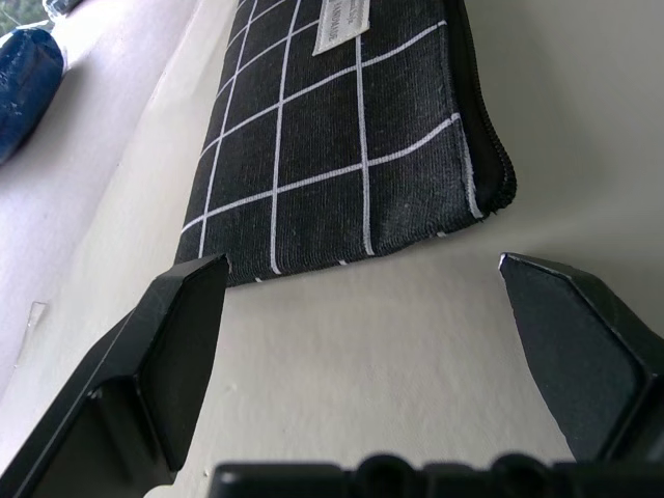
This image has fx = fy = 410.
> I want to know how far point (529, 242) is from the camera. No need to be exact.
The depth of point (529, 242) is 10 cm.
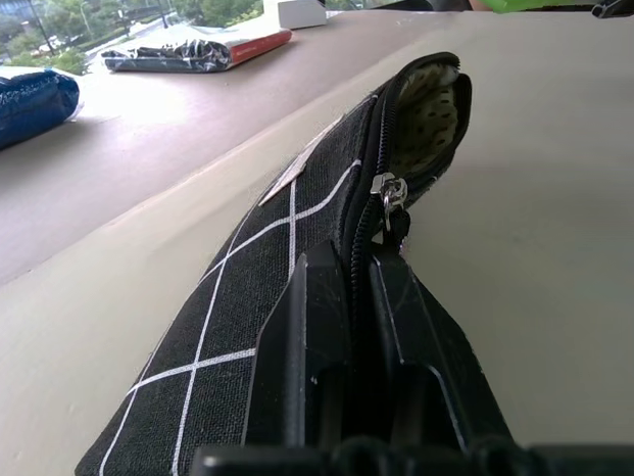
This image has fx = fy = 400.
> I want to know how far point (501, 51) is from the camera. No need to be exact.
The depth of point (501, 51) is 41 cm.
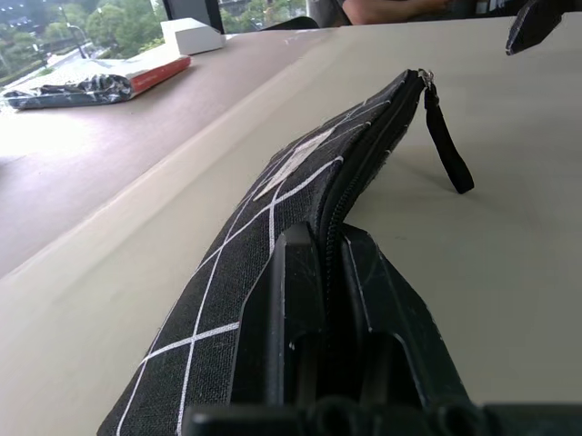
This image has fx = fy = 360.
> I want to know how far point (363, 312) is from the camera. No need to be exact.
The depth of point (363, 312) is 6 cm.
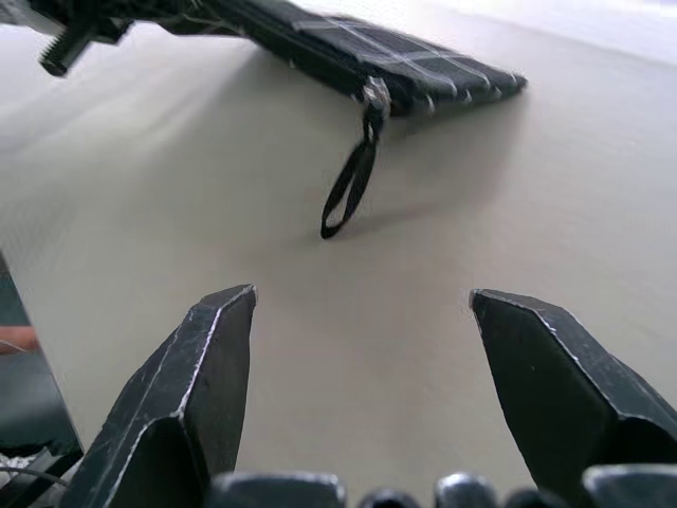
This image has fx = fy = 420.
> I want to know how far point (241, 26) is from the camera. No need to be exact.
The depth of point (241, 26) is 22 cm.
